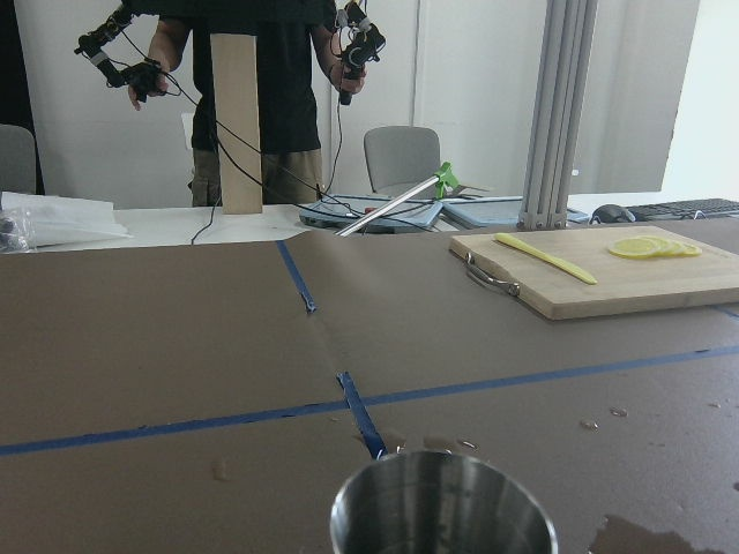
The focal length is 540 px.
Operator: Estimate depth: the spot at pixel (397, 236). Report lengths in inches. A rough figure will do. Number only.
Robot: 30
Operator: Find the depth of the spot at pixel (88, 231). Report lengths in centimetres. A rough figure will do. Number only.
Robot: 103
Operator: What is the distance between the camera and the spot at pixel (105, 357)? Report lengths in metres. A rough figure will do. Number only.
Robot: 0.41
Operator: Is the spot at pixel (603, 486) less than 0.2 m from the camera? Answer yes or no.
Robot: no
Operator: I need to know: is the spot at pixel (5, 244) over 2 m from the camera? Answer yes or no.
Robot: no
